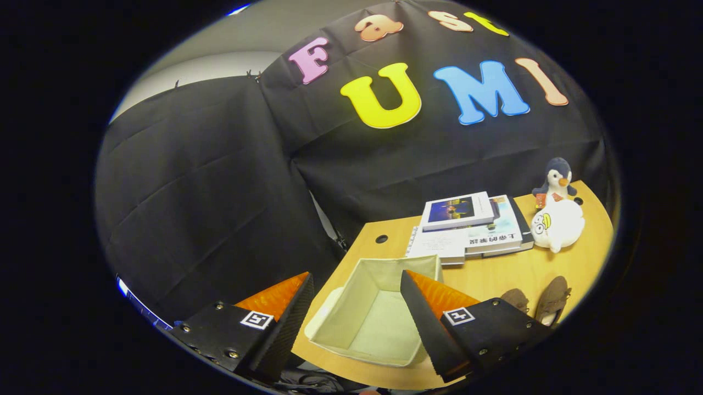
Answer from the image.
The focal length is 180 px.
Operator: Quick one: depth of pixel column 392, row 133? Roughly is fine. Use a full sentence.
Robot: Pixel column 392, row 133 sits 0.70 m from the camera.
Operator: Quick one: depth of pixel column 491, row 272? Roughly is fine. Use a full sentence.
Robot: Pixel column 491, row 272 sits 0.34 m from the camera.
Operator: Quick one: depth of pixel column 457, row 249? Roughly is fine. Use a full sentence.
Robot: Pixel column 457, row 249 sits 0.40 m from the camera.
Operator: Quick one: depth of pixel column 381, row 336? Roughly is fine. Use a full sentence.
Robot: Pixel column 381, row 336 sits 0.32 m from the camera.
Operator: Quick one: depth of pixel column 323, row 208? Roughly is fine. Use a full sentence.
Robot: Pixel column 323, row 208 sits 1.06 m from the camera.
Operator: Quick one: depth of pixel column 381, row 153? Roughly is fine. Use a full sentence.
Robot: Pixel column 381, row 153 sits 0.77 m from the camera.
